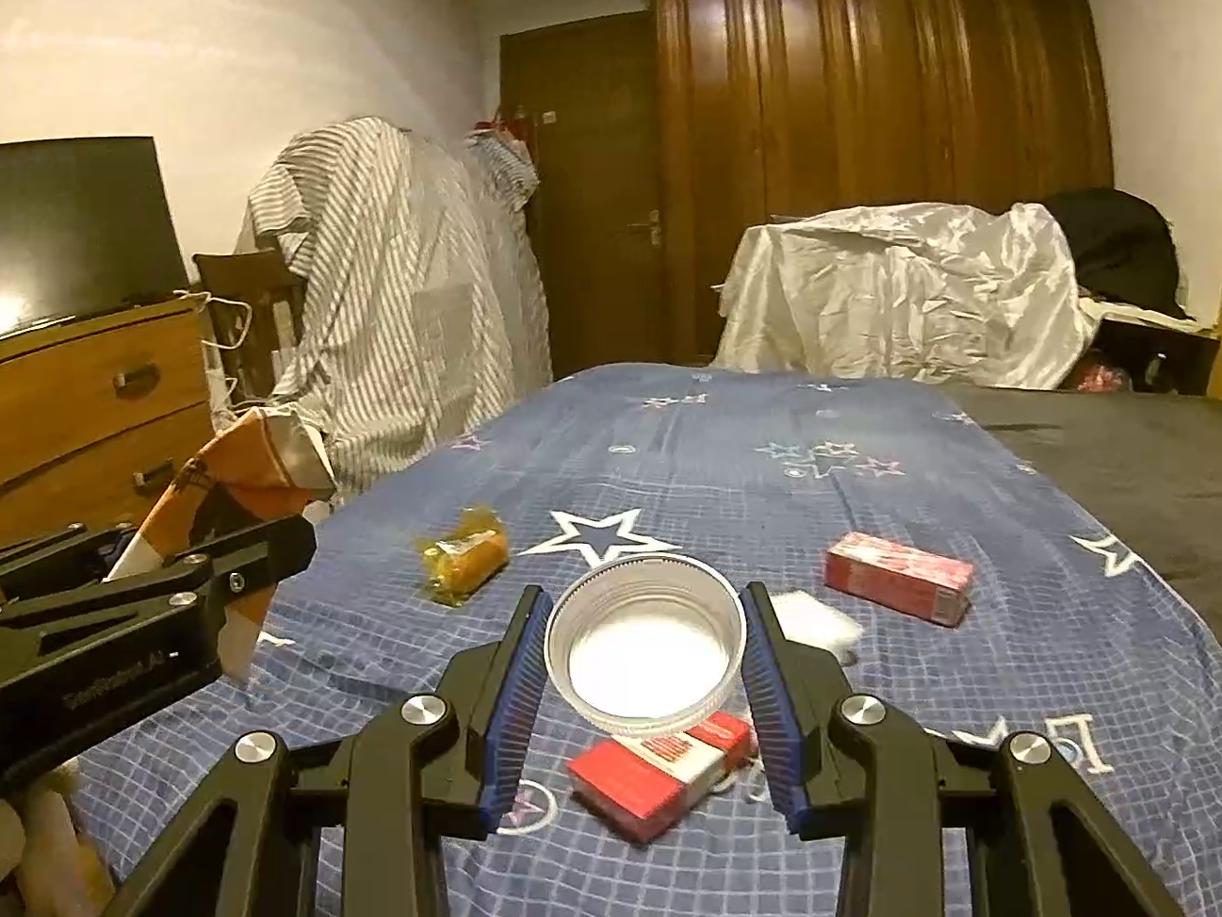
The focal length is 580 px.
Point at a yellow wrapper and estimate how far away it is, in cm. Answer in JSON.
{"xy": [465, 554], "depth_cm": 47.4}
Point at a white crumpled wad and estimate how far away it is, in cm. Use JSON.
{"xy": [814, 615], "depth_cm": 38.9}
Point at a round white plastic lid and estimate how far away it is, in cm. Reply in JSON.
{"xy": [645, 645], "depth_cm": 11.6}
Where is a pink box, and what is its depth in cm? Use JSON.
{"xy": [898, 575], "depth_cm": 42.9}
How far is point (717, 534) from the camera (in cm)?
57.4
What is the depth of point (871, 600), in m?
0.447
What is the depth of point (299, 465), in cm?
16.3
